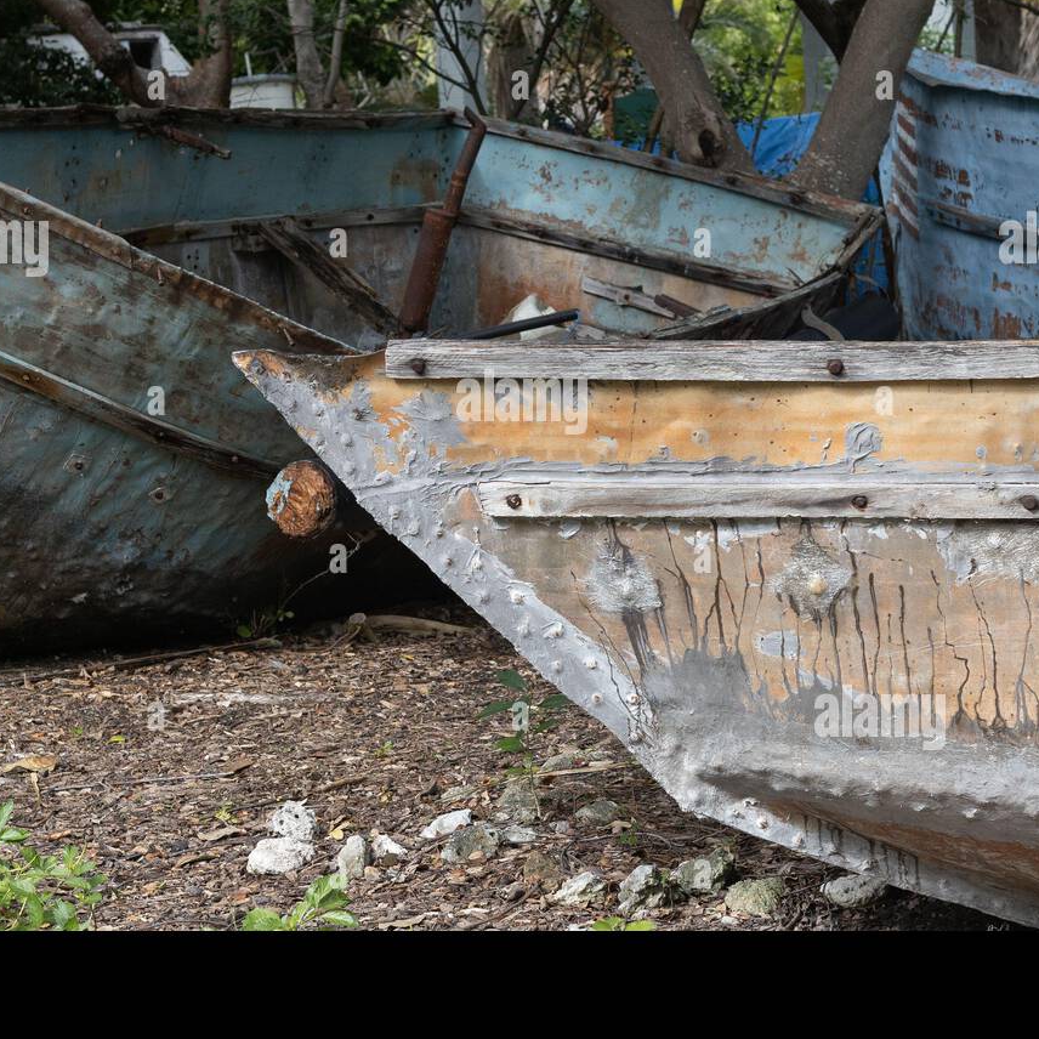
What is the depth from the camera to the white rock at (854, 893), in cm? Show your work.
Opposite edges: (823, 896), (886, 884)
Physical span across the line of sight ≈ 13.8 cm
Apparent span = sqrt((886 - 823)^2 + (896 - 884)^2) = 64 px
Focal length ≈ 1610 px
Distance = focal length * physical span / apparent span = 1610 * 13.8 / 64 = 347.2 cm
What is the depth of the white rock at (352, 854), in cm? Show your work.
Opposite edges: (352, 834), (352, 879)
Physical span across the line of sight ≈ 10.1 cm
Apparent span = 879 - 834 = 45 px
Distance = focal length * physical span / apparent span = 1610 * 10.1 / 45 = 361.4 cm
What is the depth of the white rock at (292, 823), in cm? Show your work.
Opposite edges: (268, 823), (317, 823)
Physical span across the line of sight ≈ 11.4 cm
Apparent span = 317 - 268 = 49 px
Distance = focal length * physical span / apparent span = 1610 * 11.4 / 49 = 374.6 cm
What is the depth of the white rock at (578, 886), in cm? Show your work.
Opposite edges: (553, 901), (603, 879)
Physical span across the line of sight ≈ 11.7 cm
Apparent span = sqrt((603 - 553)^2 + (901 - 879)^2) = 55 px
Distance = focal length * physical span / apparent span = 1610 * 11.7 / 55 = 342.5 cm
